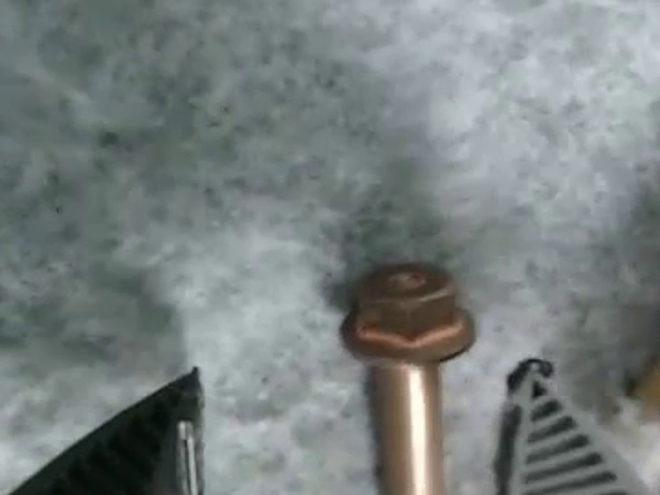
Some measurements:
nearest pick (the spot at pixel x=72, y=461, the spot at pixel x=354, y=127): The spot at pixel x=72, y=461
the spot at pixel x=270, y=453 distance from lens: 13cm
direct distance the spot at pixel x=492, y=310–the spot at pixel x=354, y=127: 4cm
